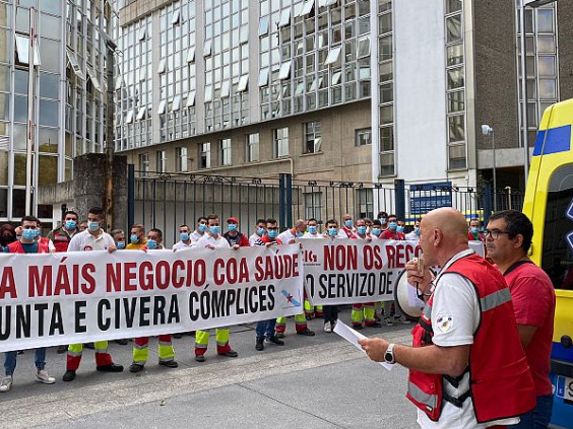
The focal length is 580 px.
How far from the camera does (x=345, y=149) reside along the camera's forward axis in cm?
3445

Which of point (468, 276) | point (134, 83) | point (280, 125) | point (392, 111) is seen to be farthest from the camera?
point (134, 83)

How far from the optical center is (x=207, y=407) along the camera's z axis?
5.89 m

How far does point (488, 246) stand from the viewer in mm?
3461

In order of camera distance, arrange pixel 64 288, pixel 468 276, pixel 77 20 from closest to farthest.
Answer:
pixel 468 276 < pixel 64 288 < pixel 77 20

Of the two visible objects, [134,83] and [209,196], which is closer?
[209,196]

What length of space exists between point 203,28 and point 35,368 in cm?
4001

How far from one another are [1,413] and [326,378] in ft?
11.6

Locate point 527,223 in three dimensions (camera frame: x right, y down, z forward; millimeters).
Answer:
(1366, 50, 3383)

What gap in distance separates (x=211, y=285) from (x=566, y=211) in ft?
18.3

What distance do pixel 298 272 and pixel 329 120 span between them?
2661cm

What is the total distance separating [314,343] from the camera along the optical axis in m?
9.15

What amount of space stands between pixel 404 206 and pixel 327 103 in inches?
835

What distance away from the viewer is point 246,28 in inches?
1583

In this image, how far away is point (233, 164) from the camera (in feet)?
138

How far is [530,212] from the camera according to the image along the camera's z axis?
369cm

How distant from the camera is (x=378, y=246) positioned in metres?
10.9

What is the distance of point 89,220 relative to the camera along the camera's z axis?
7.95 m

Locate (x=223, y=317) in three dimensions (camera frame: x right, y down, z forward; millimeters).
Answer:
(-903, 1466, 8279)

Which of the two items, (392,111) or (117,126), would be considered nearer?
(392,111)

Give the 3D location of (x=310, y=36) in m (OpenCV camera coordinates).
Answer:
(1.45, -10.94, 35.56)

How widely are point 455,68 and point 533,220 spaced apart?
2678 cm

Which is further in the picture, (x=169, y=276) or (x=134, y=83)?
(x=134, y=83)
